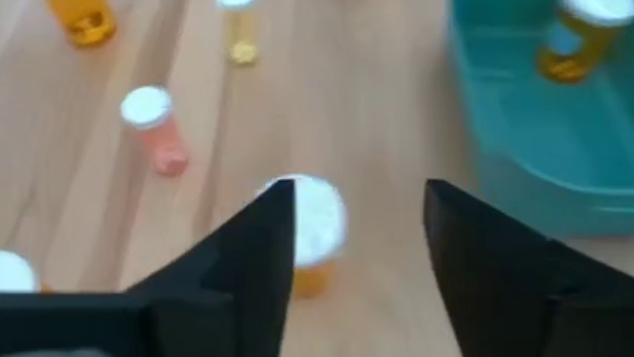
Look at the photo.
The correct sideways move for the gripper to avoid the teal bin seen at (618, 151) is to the left.
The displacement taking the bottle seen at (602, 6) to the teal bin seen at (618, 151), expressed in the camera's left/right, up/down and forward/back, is 2 centimetres right, 9 centimetres down and 1 centimetre forward.
